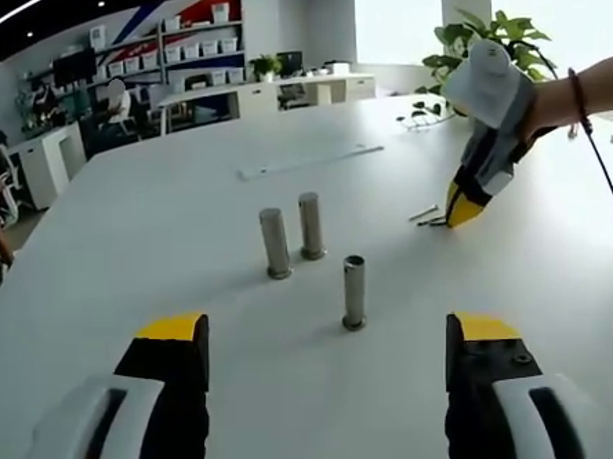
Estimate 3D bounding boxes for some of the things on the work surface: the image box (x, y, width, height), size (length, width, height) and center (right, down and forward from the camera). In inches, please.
1. metal cylinder: [342, 255, 24, 76]; [0.5, 0.4, 2.4]; [1.3, 1.9, 7.9] in

